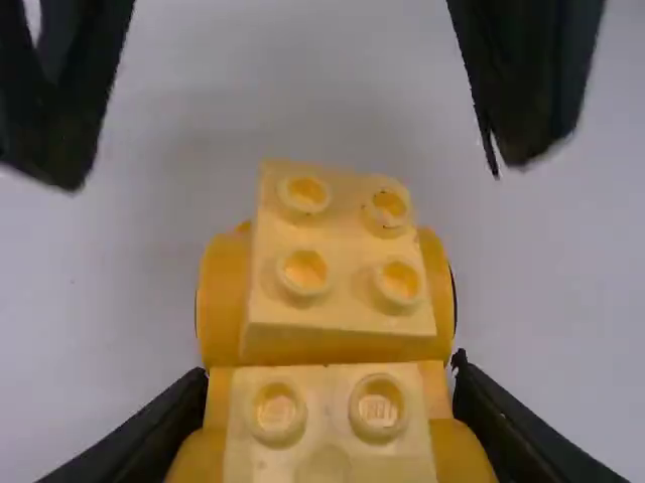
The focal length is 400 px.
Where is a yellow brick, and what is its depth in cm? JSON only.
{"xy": [339, 289], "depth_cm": 6.4}
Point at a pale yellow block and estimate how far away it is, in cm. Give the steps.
Pixel: (307, 423)
Endpoints: (228, 423), (426, 423)
Size in pixels = 426 - 228 = 198 px
Actual size ~ 3.0 cm
Distance = focal length * actual size / size in pixels = 400 * 3.0 / 198 = 6.1 cm
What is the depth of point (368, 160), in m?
0.152
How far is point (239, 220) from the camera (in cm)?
13.5
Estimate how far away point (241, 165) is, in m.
0.150
